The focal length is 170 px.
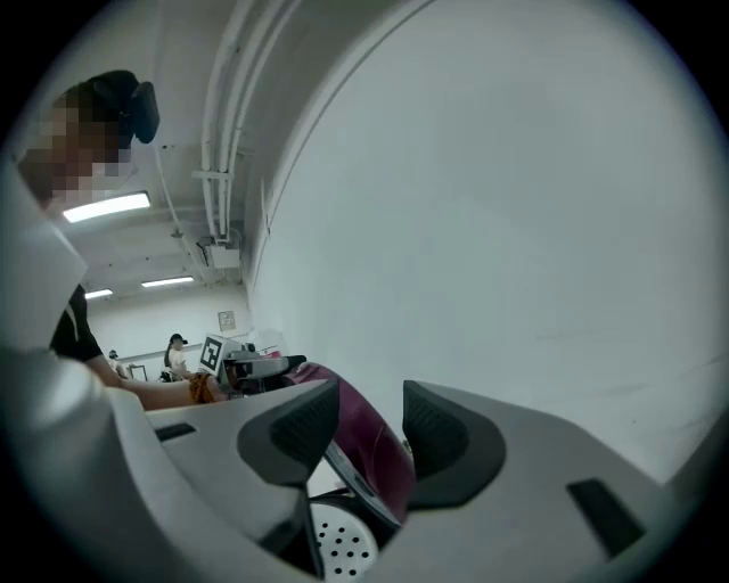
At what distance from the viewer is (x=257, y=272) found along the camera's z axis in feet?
6.885

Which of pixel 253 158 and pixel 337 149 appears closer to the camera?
pixel 337 149

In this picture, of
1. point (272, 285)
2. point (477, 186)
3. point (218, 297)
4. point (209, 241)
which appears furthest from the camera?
point (218, 297)

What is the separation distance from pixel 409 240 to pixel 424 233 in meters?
0.038

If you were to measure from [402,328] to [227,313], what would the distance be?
5863 millimetres

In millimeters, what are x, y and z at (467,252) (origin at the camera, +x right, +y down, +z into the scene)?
(172, -72, 261)

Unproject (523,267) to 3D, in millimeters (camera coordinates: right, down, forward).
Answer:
(231, -41, 197)

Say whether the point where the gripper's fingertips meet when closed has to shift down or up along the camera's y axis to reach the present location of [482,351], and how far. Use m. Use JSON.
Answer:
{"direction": "down", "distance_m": 0.044}

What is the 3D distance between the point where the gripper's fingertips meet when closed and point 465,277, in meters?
0.256

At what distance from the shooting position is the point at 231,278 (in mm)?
4433

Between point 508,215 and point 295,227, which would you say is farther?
point 295,227

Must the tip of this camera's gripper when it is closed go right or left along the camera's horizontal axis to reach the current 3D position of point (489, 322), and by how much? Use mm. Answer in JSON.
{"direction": "right", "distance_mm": 210}

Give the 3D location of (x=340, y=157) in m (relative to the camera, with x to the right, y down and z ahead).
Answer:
(-0.087, -0.470, 0.493)

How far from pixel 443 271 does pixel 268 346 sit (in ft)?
4.556

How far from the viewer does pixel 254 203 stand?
6.300 feet

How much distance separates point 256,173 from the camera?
174.7 centimetres

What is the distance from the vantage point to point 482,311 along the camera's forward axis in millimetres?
252

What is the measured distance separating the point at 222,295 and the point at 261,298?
145.72 inches

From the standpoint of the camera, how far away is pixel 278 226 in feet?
3.644

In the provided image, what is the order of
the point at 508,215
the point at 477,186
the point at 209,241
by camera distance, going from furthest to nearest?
the point at 209,241 > the point at 477,186 > the point at 508,215

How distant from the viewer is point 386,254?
0.402m

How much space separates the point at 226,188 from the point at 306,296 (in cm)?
165.5

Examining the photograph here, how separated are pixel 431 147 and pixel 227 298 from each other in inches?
238.75

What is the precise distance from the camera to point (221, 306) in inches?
169.40

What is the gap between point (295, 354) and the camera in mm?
1144

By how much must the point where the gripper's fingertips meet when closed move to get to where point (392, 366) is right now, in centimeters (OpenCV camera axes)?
(7.7, 13.3, 32.0)
